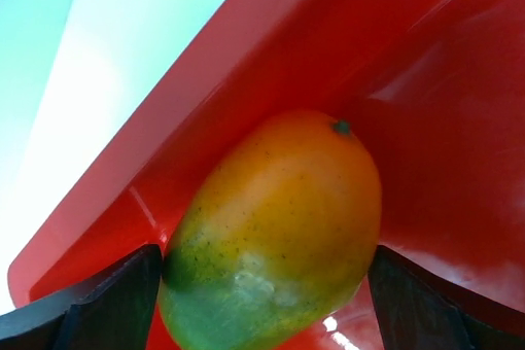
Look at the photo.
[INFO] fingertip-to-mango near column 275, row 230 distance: 3.5 centimetres.
